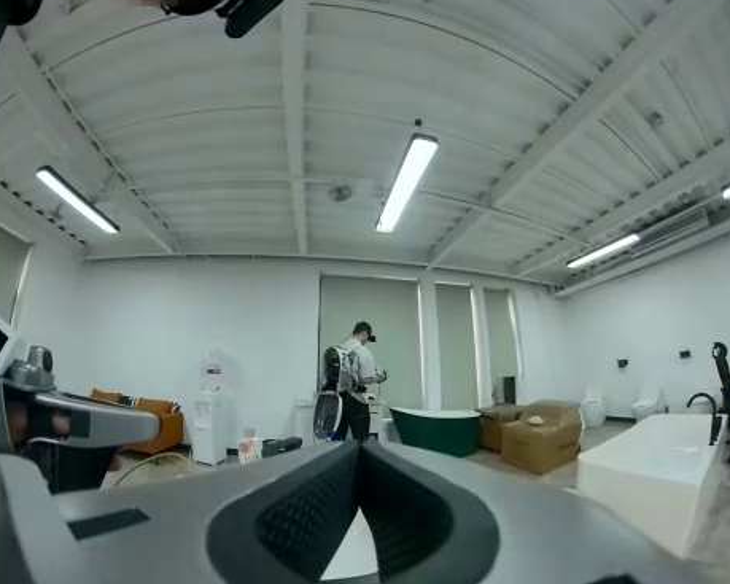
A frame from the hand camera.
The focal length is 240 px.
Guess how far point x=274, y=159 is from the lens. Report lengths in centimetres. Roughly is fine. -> 196 centimetres
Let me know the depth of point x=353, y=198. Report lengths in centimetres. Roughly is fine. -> 253 centimetres
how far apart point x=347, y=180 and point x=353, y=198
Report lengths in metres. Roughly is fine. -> 0.62 metres
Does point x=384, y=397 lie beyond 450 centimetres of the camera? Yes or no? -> No
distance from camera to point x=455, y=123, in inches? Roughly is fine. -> 64 inches
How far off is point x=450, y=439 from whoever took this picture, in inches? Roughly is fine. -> 96 inches
